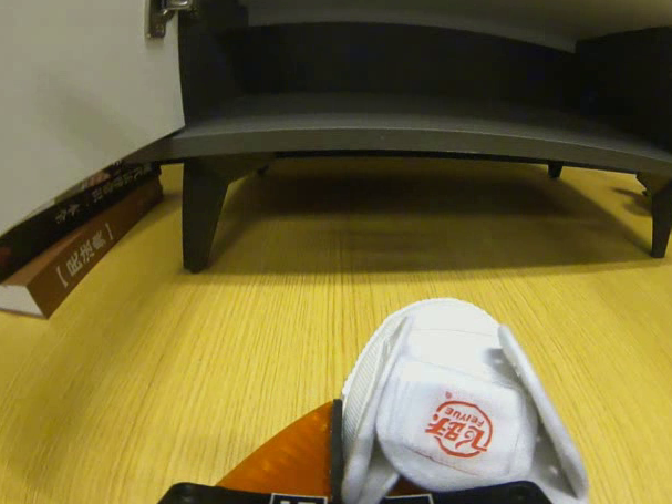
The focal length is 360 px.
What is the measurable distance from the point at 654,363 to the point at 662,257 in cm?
18.9

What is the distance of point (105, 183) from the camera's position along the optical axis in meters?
0.312

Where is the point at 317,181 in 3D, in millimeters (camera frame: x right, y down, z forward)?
(-24, -101, 437)

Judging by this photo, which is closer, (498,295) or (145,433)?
(145,433)

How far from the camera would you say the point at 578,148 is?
0.174 m

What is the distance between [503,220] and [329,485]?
0.330m

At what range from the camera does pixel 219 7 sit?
0.233 meters

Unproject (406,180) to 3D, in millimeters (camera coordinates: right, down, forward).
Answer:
(90, -105, 437)

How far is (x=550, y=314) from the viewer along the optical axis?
21.2 cm

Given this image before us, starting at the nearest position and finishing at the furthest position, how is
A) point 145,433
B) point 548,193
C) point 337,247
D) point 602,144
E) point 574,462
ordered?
point 574,462, point 145,433, point 602,144, point 337,247, point 548,193

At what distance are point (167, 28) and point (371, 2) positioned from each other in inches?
10.58

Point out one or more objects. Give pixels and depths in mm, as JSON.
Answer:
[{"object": "white shoe", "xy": [451, 409], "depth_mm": 111}, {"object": "shoe cabinet", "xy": [423, 126], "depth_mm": 178}]

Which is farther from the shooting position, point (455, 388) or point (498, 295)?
point (498, 295)

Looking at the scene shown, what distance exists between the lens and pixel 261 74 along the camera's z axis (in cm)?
38.8

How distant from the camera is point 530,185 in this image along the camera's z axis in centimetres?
43.2

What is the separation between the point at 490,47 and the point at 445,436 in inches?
19.05

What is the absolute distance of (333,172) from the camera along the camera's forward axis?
0.466 metres

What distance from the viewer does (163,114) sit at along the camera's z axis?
17.3 cm
